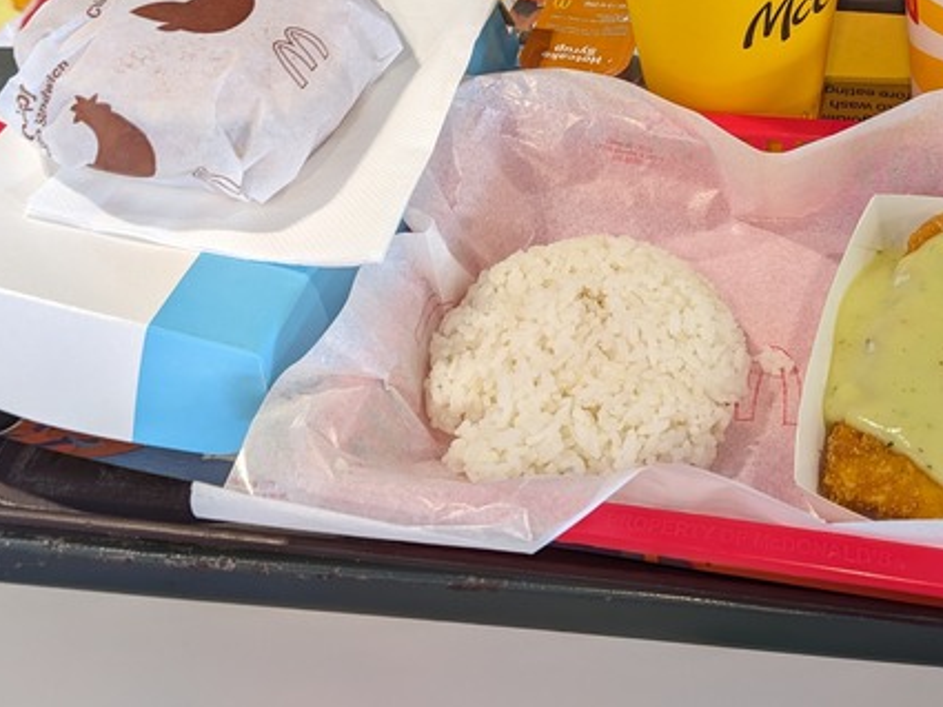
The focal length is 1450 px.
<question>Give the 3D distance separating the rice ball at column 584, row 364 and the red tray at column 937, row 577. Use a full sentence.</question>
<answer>The straight-line distance between the rice ball at column 584, row 364 and the red tray at column 937, row 577 is 129 mm.</answer>
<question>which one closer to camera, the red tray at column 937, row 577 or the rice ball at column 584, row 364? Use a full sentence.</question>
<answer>Depth-wise, of the red tray at column 937, row 577 and the rice ball at column 584, row 364, the nearer is the red tray.</answer>
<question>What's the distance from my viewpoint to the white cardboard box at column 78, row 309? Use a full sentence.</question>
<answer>From the lens, the white cardboard box at column 78, row 309 is about 403 mm away.</answer>
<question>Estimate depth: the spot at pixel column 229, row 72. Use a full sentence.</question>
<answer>The spot at pixel column 229, row 72 has a depth from the camera of 421 mm.</answer>
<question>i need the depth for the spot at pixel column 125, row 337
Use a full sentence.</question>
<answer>The distance between the lens and the spot at pixel column 125, row 337 is 398 mm.</answer>
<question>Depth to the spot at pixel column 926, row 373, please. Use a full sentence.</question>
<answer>The z-distance from the camera to the spot at pixel column 926, row 373 is 409 mm.</answer>
